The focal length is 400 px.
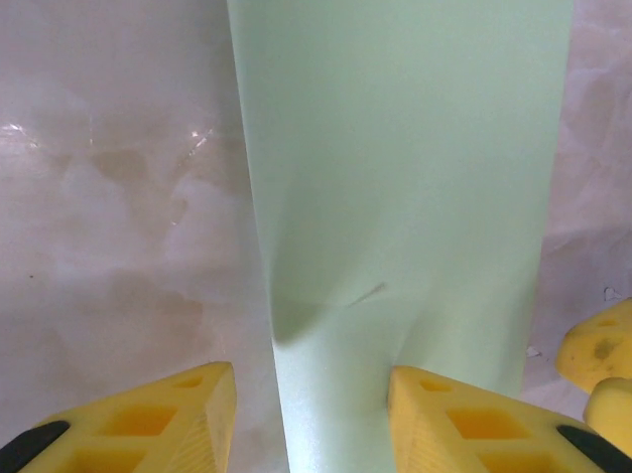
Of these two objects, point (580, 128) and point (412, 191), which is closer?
point (412, 191)

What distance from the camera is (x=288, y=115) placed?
0.09 metres

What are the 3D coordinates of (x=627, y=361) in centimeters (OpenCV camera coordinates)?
(9.6, 3.9, 12.3)

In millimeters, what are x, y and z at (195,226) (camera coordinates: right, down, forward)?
(-29, -2, 94)

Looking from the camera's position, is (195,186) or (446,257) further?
(446,257)

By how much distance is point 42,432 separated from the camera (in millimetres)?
60

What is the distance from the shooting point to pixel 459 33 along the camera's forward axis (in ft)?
0.35

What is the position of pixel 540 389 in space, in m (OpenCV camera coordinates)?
(0.103, 0.070, 0.181)

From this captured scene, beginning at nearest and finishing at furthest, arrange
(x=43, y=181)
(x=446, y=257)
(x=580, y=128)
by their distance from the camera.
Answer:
1. (x=43, y=181)
2. (x=446, y=257)
3. (x=580, y=128)

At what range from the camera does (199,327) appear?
101 mm

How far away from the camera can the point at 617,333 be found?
12.5 cm

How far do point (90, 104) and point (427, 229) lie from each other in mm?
90

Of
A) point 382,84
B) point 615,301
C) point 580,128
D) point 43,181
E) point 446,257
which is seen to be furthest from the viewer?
point 615,301

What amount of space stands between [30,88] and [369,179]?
7.5cm

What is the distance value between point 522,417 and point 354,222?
0.06 metres

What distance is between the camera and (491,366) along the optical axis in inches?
5.93

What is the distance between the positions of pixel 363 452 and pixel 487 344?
0.199ft

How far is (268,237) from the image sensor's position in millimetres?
100

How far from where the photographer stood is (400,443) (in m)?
0.09

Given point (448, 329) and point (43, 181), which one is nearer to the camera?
point (43, 181)

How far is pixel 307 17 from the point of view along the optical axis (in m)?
0.09

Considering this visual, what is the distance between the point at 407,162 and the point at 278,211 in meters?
0.04

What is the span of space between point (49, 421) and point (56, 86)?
6.1 centimetres
